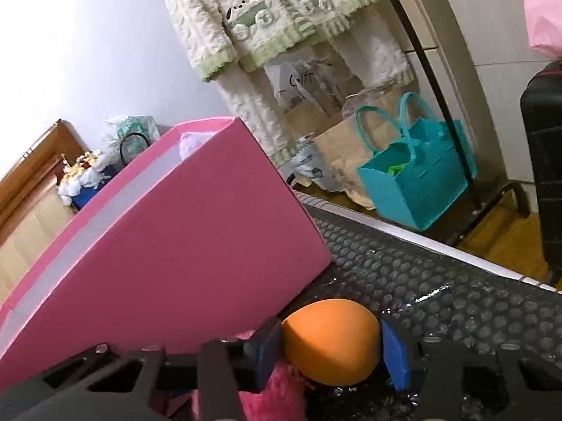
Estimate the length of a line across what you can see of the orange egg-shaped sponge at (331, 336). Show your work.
Real span ≈ 3.5 cm
Edge pixels: (329, 299), (334, 385)
Apparent span = √((334 − 329)² + (385 − 299)²) = 86 px
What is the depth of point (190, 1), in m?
0.693
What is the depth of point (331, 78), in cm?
130.1
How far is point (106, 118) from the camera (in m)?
1.189
